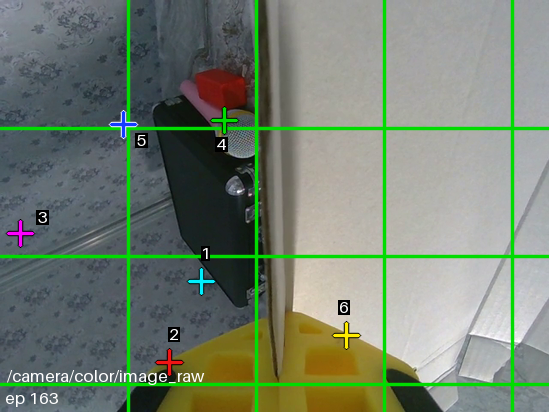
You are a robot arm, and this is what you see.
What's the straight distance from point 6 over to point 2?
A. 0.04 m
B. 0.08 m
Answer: A. 0.04 m
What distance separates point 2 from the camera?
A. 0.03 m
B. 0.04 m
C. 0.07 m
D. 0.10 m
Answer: C. 0.07 m
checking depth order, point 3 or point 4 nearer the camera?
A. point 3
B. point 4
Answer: B. point 4
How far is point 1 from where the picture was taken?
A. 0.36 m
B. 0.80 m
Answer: B. 0.80 m
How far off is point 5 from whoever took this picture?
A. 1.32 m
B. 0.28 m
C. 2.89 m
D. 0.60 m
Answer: D. 0.60 m
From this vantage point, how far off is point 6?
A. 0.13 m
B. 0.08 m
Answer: B. 0.08 m
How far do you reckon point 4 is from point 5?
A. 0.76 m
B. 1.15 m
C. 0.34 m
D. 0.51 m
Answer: C. 0.34 m
